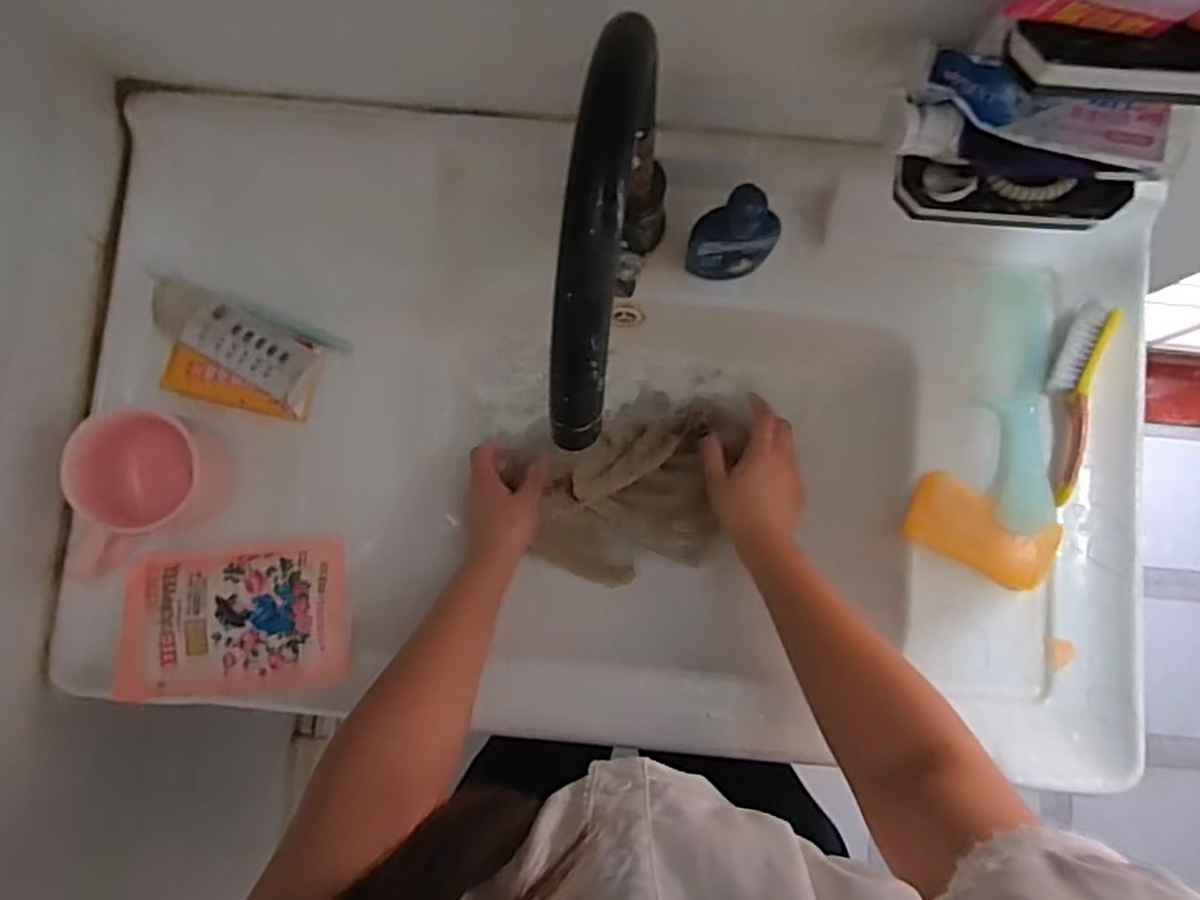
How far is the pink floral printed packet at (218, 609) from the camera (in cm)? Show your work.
Edges: (118, 633), (349, 615)
True size parallel to the image plane ~ 17.3 cm
Apparent size = sqrt((349 - 118)**2 + (633 - 615)**2) = 232 px
Focal length ~ 720 px
Distance from the camera = focal length * true size / apparent size = 720 * 17.3 / 232 = 53.7 cm
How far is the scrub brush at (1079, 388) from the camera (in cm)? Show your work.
Edges: (1106, 309), (1055, 506)
True size parallel to the image plane ~ 15.4 cm
Apparent size = sqrt((1106 - 1055)**2 + (506 - 309)**2) = 203 px
Distance from the camera = focal length * true size / apparent size = 720 * 15.4 / 203 = 54.6 cm
